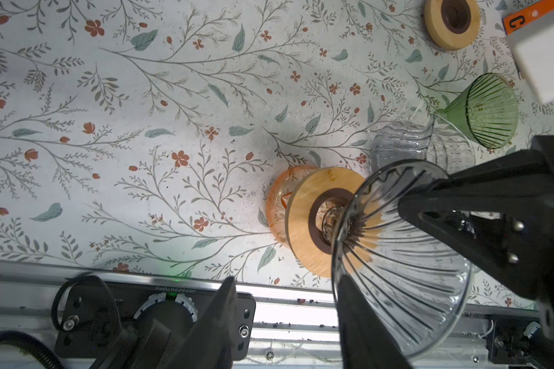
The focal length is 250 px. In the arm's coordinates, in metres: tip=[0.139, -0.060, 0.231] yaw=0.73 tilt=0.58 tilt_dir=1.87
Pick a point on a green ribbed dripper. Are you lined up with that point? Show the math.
Green ribbed dripper: at (484, 111)
Going straight down, the gripper lands at: (236, 203)
Offset right in the picture ≈ 0.358 m
Offset up in the picture ≈ 0.120 m
Picture right, in the arm's axes = (cos(yaw), sin(yaw)) = (cos(0.73), sin(0.73)) = (0.745, 0.667)
Picture up, in the arm's axes = (-sin(yaw), cos(yaw)) = (-0.667, 0.745)
Move = offset right × picture right + offset up × picture up = 0.358 × (0.745, 0.667) + 0.120 × (-0.667, 0.745) = (0.187, 0.328) m
New position = tip + move = (0.139, -0.060) + (0.187, 0.328) = (0.326, 0.268) m
Distance to move = √(0.187² + 0.328²) = 0.378 m
Lined up (within 0.02 m)? 0.378 ≥ 0.02, so no
